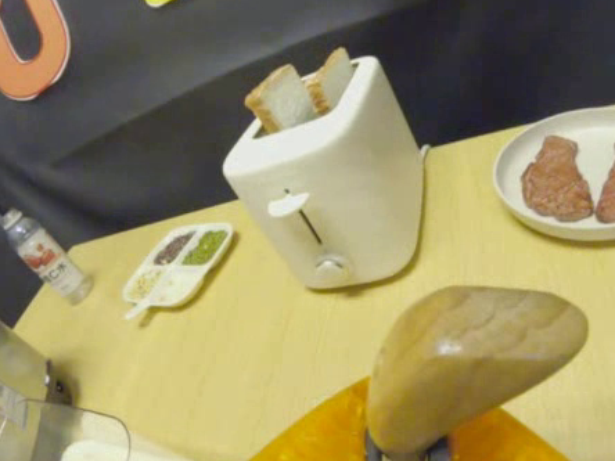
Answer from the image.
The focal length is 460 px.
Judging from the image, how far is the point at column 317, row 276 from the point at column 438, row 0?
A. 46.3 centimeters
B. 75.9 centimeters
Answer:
A. 46.3 centimeters
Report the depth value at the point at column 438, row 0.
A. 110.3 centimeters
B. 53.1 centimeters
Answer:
B. 53.1 centimeters
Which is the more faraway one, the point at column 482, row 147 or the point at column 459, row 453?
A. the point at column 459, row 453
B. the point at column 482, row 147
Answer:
B. the point at column 482, row 147
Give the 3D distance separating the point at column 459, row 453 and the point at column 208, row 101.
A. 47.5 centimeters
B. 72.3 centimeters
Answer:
B. 72.3 centimeters
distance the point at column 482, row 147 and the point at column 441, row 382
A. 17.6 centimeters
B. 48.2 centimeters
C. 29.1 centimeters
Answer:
B. 48.2 centimeters
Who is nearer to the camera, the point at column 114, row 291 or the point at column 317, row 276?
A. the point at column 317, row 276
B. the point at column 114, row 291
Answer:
A. the point at column 317, row 276
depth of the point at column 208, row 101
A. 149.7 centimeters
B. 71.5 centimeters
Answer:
B. 71.5 centimeters
